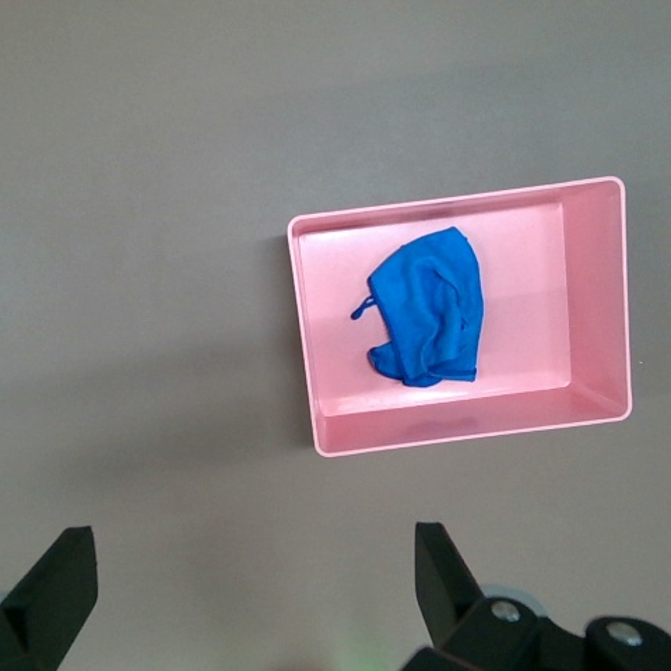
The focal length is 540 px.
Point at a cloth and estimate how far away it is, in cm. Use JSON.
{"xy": [425, 285], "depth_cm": 58.9}
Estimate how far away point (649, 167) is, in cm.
59.1
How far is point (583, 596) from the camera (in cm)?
67.4
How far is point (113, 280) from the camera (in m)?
0.615
